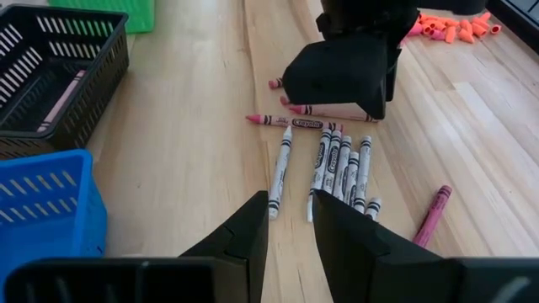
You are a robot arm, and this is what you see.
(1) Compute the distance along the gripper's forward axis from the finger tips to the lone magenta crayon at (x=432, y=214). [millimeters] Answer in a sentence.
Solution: The lone magenta crayon at (x=432, y=214) is 85 mm ahead.
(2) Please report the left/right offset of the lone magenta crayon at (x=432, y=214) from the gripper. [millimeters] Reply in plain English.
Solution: For the lone magenta crayon at (x=432, y=214): 117 mm to the right.
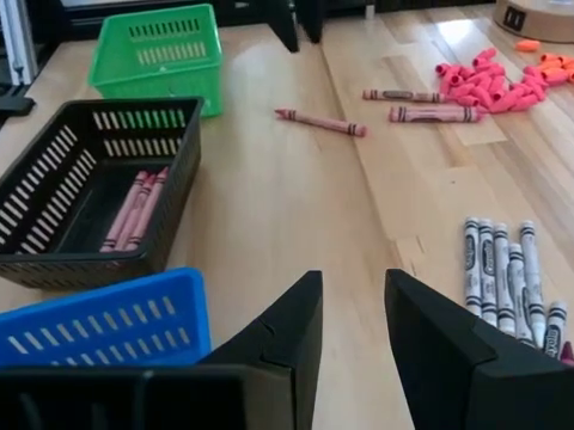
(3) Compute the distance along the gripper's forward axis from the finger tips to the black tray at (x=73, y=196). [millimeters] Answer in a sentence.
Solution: The black tray at (x=73, y=196) is 184 mm ahead.
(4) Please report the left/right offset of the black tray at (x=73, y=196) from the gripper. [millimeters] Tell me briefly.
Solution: For the black tray at (x=73, y=196): 199 mm to the left.
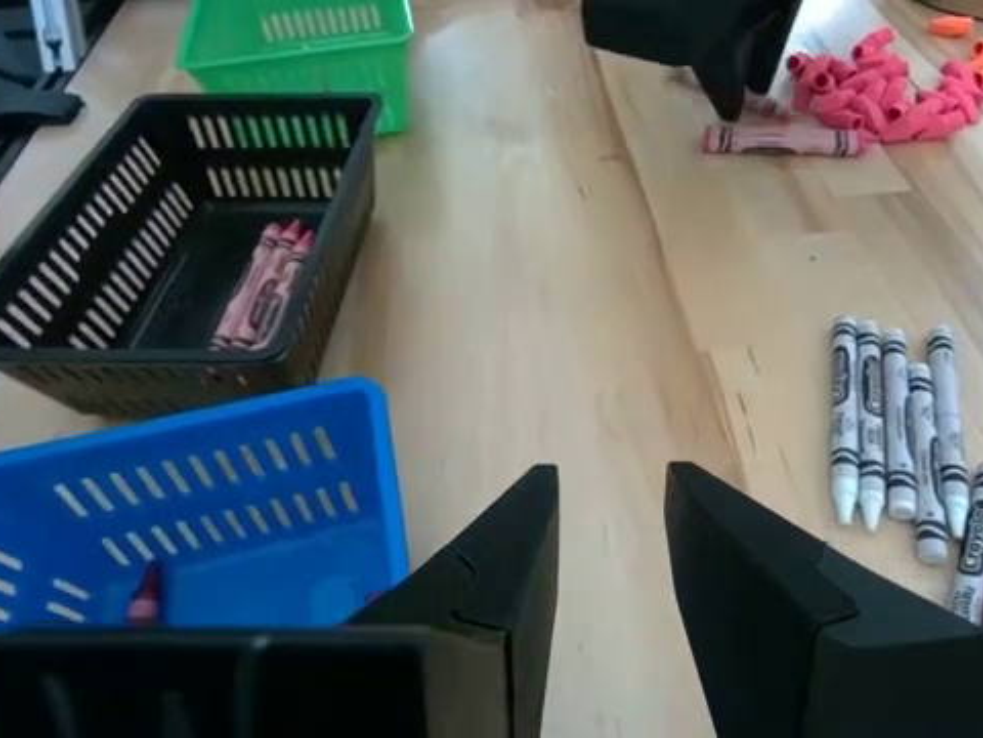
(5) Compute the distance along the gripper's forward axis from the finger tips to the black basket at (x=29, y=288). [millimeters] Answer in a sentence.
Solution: The black basket at (x=29, y=288) is 131 mm ahead.
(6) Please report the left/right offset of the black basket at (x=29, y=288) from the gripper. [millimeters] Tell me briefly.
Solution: For the black basket at (x=29, y=288): 196 mm to the left.
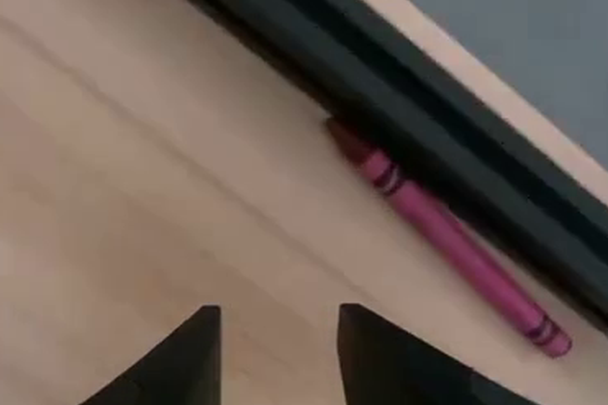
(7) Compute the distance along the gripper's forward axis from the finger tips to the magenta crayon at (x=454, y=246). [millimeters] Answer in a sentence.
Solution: The magenta crayon at (x=454, y=246) is 42 mm ahead.
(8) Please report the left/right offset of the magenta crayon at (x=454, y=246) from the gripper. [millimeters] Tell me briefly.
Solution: For the magenta crayon at (x=454, y=246): 50 mm to the right.
